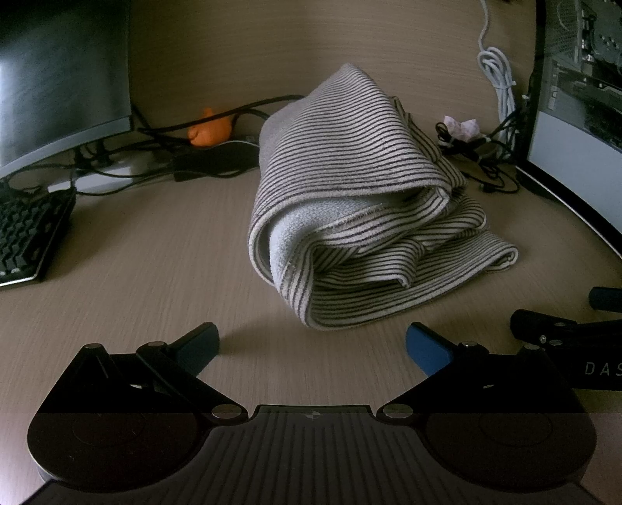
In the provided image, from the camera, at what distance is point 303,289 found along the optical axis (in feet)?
0.487

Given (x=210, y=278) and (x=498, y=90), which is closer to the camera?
(x=210, y=278)

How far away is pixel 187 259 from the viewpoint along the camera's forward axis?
0.214m

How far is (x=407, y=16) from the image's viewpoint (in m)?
0.275

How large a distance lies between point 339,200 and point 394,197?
0.035 m

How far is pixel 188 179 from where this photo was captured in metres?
0.329

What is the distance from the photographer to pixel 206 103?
1.092 ft

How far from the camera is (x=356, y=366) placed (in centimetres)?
14.6

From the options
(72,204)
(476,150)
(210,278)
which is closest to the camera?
(210,278)

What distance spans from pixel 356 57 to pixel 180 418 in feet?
1.344

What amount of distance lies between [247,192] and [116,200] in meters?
0.172

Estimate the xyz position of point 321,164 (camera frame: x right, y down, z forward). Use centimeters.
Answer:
(0.6, -5.6, 16.7)

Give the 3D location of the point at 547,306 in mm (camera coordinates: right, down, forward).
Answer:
(187, 38, 172)

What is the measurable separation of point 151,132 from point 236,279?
29.0 cm

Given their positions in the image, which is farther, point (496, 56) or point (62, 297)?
point (496, 56)

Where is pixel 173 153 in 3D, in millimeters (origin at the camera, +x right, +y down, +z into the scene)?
(-178, -137, 332)

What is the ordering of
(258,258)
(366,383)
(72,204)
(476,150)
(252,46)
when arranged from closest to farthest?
(366,383), (258,258), (72,204), (252,46), (476,150)

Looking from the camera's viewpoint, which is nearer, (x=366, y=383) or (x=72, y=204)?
(x=366, y=383)

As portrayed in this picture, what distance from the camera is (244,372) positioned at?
0.467 ft

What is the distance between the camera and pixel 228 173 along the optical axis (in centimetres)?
33.8

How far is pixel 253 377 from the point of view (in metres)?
0.141

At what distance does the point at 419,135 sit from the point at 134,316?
233 millimetres

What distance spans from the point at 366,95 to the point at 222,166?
210mm
